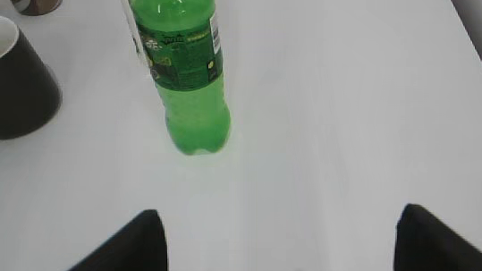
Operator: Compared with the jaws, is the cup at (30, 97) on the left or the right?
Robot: Horizontally, the cup at (30, 97) is offset from the gripper to the left.
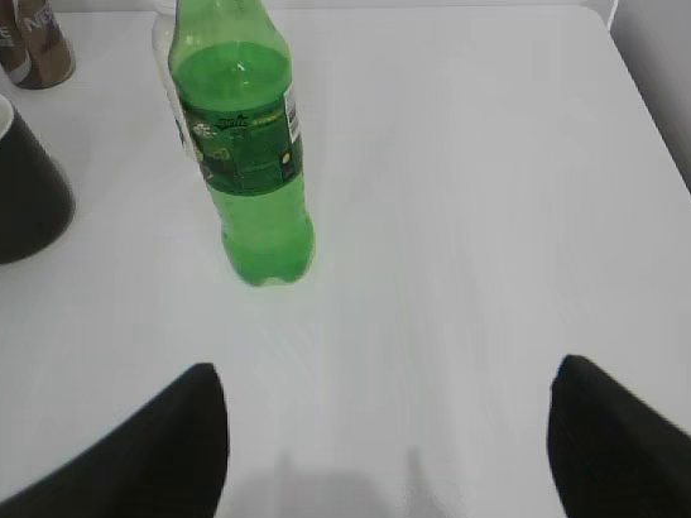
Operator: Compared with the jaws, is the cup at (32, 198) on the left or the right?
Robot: Horizontally, the cup at (32, 198) is offset from the gripper to the left.
